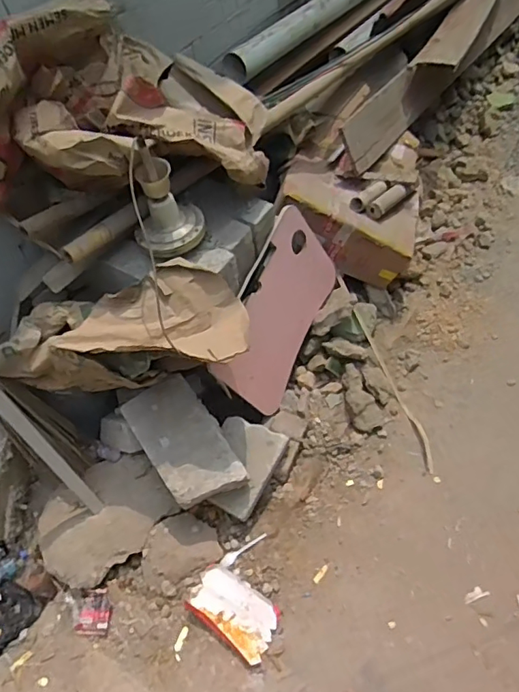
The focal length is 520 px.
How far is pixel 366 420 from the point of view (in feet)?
5.346

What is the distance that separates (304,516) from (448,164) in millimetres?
1558

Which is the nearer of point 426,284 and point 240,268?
point 240,268

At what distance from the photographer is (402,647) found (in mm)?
1292

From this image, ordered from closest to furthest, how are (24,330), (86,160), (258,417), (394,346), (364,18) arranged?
(86,160)
(24,330)
(258,417)
(394,346)
(364,18)

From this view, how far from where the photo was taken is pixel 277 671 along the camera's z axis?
128.0 cm

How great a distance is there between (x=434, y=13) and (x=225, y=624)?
2355mm

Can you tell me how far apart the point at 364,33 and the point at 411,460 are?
159.9 centimetres

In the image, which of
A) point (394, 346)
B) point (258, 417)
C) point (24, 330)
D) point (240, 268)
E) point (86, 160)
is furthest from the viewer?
point (394, 346)

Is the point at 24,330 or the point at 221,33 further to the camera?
the point at 221,33

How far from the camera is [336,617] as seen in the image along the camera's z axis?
1346 mm

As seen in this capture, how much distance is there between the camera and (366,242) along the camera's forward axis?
5.604 feet

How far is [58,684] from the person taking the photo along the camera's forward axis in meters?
1.290

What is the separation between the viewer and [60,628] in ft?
4.470

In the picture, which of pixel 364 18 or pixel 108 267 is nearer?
pixel 108 267

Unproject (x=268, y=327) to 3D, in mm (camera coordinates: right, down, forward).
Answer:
(26, -55, 1578)

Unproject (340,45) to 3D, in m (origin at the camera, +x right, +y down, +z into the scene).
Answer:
(0.313, -1.155, 1.993)

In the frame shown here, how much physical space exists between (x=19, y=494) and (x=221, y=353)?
756 millimetres

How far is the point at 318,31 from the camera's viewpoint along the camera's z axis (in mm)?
1973

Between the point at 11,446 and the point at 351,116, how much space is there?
1579 mm

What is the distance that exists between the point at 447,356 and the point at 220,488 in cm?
92.1

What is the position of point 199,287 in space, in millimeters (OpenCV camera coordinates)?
(-151, -148, 1313)

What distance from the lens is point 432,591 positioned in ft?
4.464
